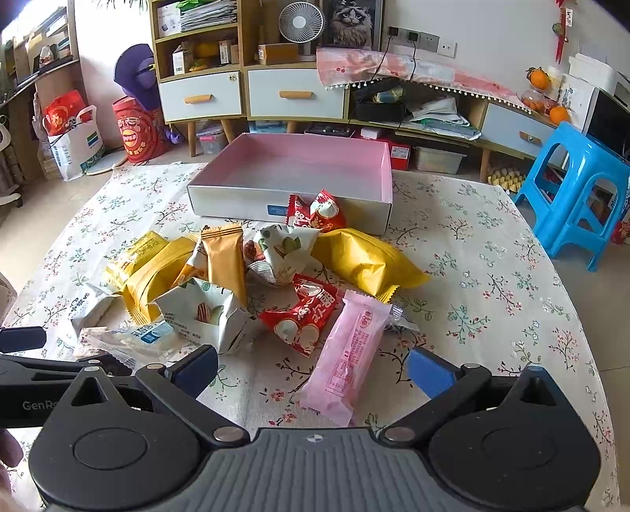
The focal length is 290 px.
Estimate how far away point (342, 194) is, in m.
0.398
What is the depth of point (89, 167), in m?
1.206
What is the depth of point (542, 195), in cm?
80.6
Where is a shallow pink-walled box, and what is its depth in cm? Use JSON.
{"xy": [252, 178], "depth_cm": 42.5}
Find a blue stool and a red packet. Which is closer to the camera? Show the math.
Blue stool: pixel (561, 216), depth ~ 71.4 cm
Red packet: pixel (298, 326), depth ~ 22.5 cm
Comparison: 22.5 < 71.4
Closer to the camera: red packet
